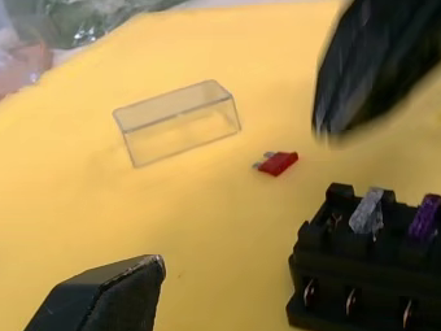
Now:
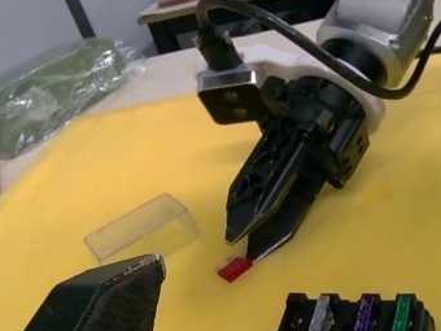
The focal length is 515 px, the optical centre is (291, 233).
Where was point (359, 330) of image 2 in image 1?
[416, 231]
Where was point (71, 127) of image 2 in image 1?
[133, 23]
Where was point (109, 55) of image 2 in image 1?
out of view
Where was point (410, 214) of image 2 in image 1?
out of view
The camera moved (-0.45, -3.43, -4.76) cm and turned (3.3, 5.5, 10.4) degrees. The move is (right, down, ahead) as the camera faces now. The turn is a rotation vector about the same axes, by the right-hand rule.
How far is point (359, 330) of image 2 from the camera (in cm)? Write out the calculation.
Match in image 1: (416, 231)
Lens distortion: small
Without the rotation = (416, 231) rotated by (-3.3, -5.5, -10.4) degrees = (365, 243)
Parallax in y = 243 - 330 = -87 px
Pixels from centre = 243 - 233 = 10 px
Depth = (focal length × move down - pixels from centre × move ahead) / parallax = (515 × (-3.43) - 10 × (-4.76)) / (-87) = (-1766.45 - (-47.6)) / (-87) = -1718.85 / (-87) = 19.8 cm
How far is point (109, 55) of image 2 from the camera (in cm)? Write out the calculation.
Match in image 1: out of view, so can't triangulate
Estimated depth ≈ 69.3 cm
